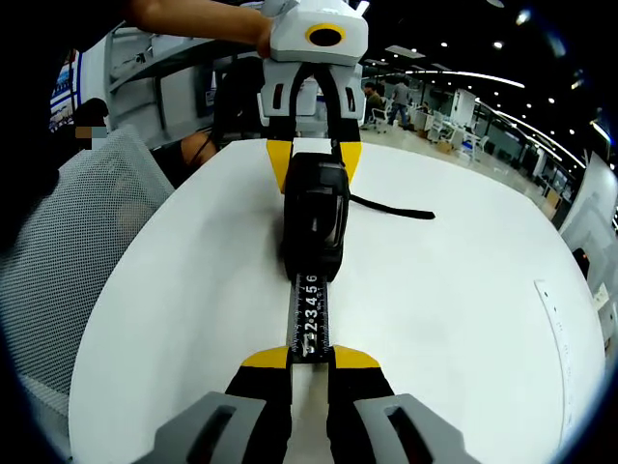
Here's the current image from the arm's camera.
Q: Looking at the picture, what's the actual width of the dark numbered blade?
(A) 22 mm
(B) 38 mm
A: A
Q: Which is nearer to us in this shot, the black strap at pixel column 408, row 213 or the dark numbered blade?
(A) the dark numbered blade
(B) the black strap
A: A
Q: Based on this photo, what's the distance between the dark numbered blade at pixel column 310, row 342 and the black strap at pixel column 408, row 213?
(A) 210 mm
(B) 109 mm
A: A
